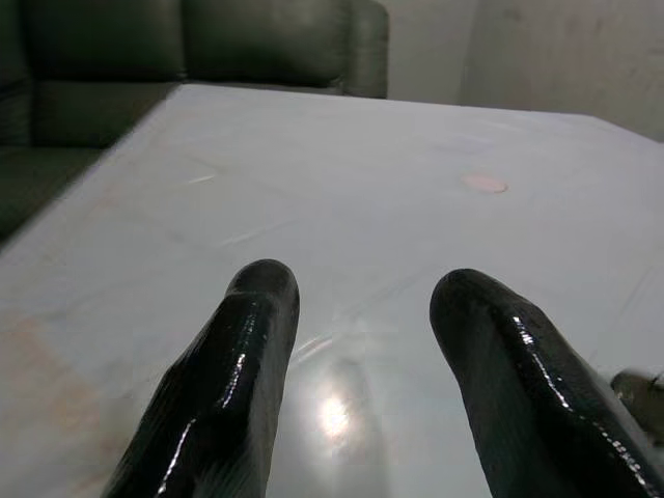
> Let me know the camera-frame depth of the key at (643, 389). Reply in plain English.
Approximately 0.191 metres.
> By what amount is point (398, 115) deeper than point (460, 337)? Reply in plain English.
0.684 metres.
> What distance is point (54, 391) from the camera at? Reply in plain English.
The depth is 0.178 metres.
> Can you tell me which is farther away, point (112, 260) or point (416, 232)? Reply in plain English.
I'd go with point (416, 232).
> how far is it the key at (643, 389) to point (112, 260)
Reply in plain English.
About 0.295 metres, straight-line.
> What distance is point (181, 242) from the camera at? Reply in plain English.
It's about 0.288 metres away.
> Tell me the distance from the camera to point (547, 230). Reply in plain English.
Close to 0.356 metres.
